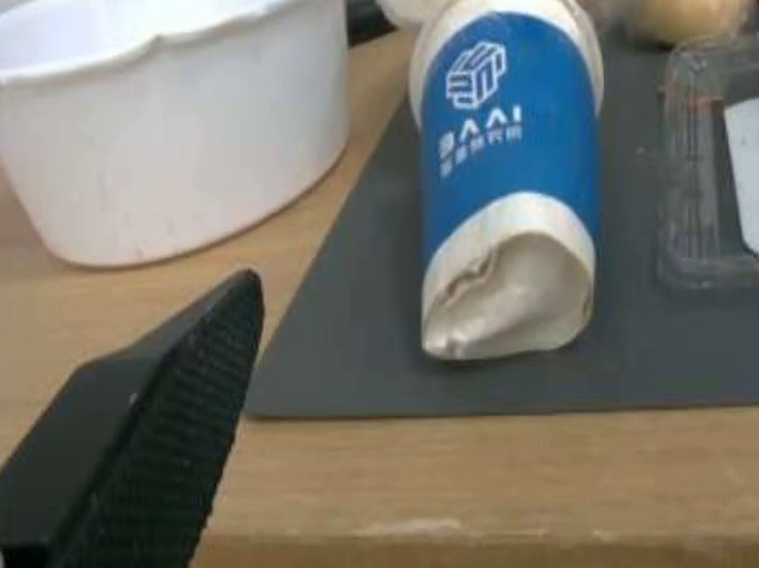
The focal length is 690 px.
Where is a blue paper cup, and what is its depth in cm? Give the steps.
Position in the image: (507, 62)
Endpoints: (421, 164), (597, 164)
Apparent size = 597 - 421 = 176 px
Real size ≈ 7.1 cm
Distance = focal length × real size / apparent size = 690 × 7.1 / 176 = 27.8 cm
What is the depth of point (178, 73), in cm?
32.4
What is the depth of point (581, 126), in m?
0.28
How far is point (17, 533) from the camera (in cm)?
6.8
